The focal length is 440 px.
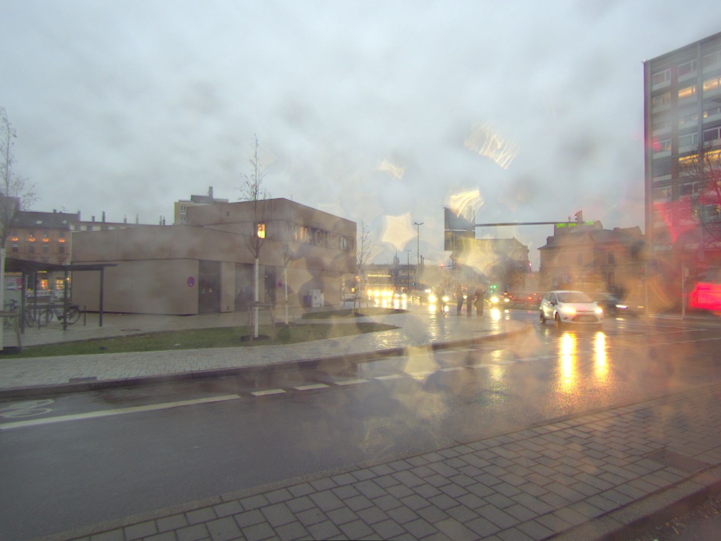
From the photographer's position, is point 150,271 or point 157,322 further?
point 150,271

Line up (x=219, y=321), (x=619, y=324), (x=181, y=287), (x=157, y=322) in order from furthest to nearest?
(x=181, y=287) > (x=219, y=321) > (x=157, y=322) > (x=619, y=324)

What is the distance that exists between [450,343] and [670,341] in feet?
69.9

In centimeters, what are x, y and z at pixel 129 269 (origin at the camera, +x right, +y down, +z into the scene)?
(-1271, -5, 2411)

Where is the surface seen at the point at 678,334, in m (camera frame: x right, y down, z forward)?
(18.15, 3.53, 25.77)

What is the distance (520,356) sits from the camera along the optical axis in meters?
9.11

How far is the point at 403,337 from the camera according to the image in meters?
12.0

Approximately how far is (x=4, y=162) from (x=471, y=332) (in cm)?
1321

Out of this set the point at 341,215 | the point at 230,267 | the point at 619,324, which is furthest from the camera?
the point at 341,215

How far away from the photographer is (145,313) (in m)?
22.0

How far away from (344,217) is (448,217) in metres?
15.9

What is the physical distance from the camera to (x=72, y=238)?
26.0m

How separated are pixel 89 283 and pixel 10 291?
3.72m

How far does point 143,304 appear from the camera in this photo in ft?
77.7

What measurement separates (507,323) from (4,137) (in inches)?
655

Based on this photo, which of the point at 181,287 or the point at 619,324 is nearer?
the point at 619,324

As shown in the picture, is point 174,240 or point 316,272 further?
point 316,272

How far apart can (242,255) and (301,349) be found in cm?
1855

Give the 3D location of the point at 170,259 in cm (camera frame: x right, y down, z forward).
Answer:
(-994, -54, 2293)

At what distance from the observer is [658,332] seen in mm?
26335

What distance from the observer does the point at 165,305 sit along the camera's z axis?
2302 centimetres

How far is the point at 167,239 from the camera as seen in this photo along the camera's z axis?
75.8 feet

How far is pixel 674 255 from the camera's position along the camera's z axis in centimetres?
4235
